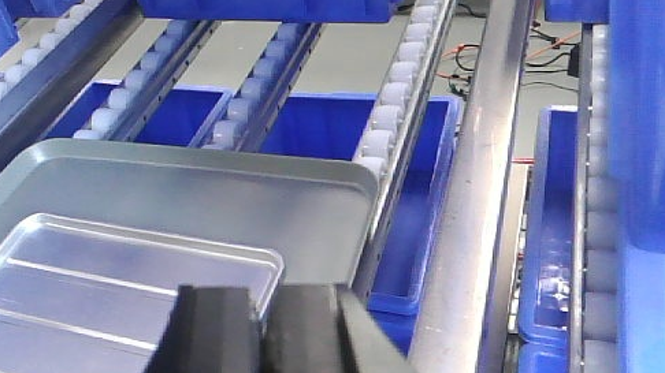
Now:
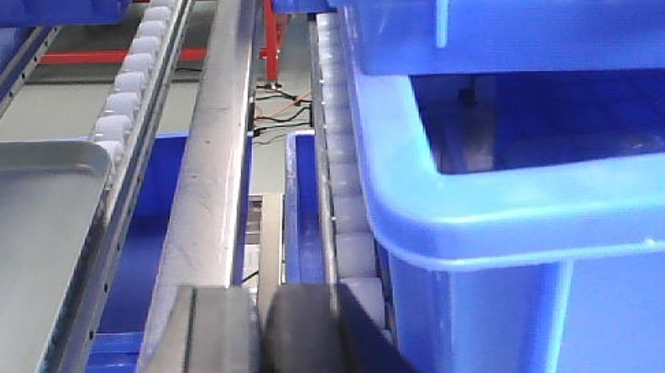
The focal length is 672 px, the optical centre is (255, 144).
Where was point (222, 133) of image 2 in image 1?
[483, 173]
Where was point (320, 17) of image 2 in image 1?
[597, 28]
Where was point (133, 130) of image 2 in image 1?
[396, 145]
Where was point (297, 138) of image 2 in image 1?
[552, 114]
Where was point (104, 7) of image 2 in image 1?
[377, 9]
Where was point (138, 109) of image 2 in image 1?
[402, 122]
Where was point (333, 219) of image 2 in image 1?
[585, 274]
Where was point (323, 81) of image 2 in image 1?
[593, 112]
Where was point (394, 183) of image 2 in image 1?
out of view
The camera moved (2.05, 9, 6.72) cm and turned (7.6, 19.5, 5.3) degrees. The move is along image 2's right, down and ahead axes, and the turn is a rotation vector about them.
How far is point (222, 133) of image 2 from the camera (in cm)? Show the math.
Same point in image 1: (483, 173)
Lens distortion: small
Corrected for the turn = (483, 173) rotated by (-7.6, -19.5, -5.3) degrees = (253, 250)
Parallax in y = 250 - 133 = 117 px
Pixels from centre = 250 - 144 = 106 px
Depth = (focal length × move down - pixels from centre × move ahead) / parallax = (672 × 9 - 106 × 6.72) / 117 = (6048 - 712.32) / 117 = 5335.68 / 117 = 45.6 cm
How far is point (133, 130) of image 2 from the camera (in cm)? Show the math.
Same point in image 1: (396, 145)
Lens distortion: small
Corrected for the turn = (396, 145) rotated by (-7.6, -19.5, -5.3) degrees = (169, 232)
Parallax in y = 232 - 130 = 102 px
Pixels from centre = 232 - 144 = 88 px
Depth = (focal length × move down - pixels from centre × move ahead) / parallax = (672 × 9 - 88 × 6.72) / 102 = (6048 - 591.36) / 102 = 5456.64 / 102 = 53.5 cm
